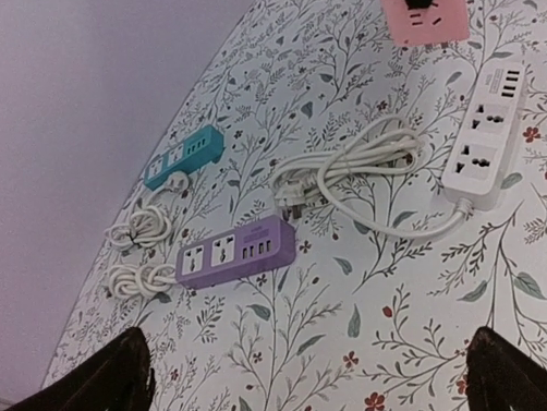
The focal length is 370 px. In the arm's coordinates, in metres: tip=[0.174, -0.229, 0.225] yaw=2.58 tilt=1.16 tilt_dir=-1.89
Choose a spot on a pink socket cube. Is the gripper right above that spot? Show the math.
Pink socket cube: pixel (442, 22)
Going straight down, the gripper lands at: (442, 383)
Error right in the picture: about 0.072 m
Error up in the picture: about 0.212 m
Picture right, in the arm's axes = (cos(yaw), sin(yaw)) = (cos(2.58), sin(2.58)) = (-0.846, 0.533)
Picture up, in the arm's axes = (-sin(yaw), cos(yaw)) = (-0.533, -0.846)
Move = error right * picture right + error up * picture up = 0.072 * (-0.846, 0.533) + 0.212 * (-0.533, -0.846) = (-0.174, -0.141) m
Target = tip + move = (0.174, -0.229) + (-0.174, -0.141) = (0.000, -0.370) m
Distance to move = sqrt((-0.174)^2 + (-0.141)^2) = 0.224 m
Lined up (within 0.02 m)? 0.224 >= 0.02, so no
